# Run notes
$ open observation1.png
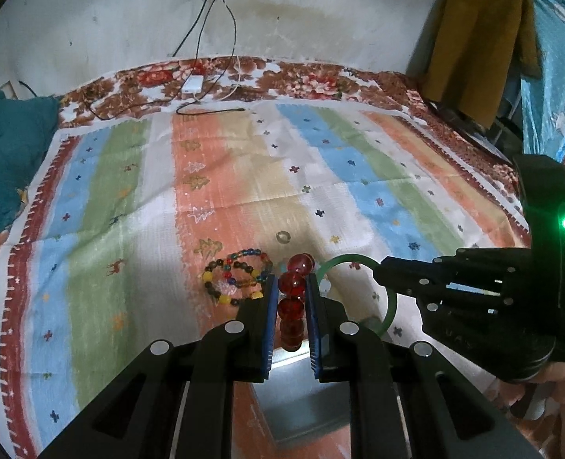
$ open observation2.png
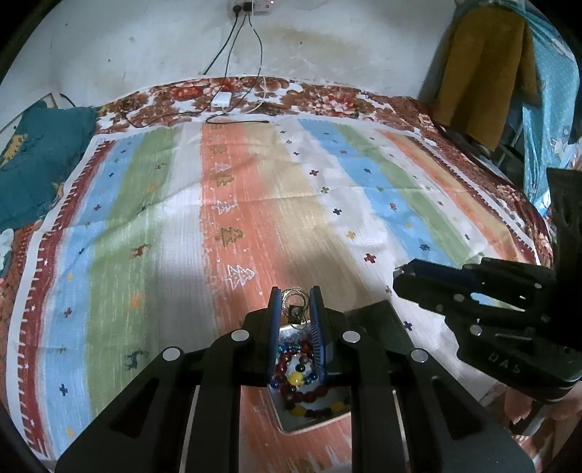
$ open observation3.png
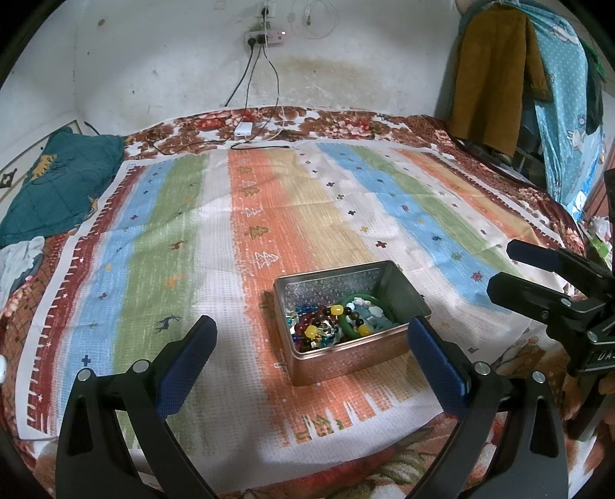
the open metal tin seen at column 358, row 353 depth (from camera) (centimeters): 19.6
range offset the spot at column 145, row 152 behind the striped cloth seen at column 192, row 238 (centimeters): 30.0
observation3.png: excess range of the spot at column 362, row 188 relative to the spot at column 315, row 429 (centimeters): 36.9
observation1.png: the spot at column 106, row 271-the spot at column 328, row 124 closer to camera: spot at column 106, row 271
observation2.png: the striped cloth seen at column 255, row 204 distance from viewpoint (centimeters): 37.5
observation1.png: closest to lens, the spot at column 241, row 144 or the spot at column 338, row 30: spot at column 241, row 144
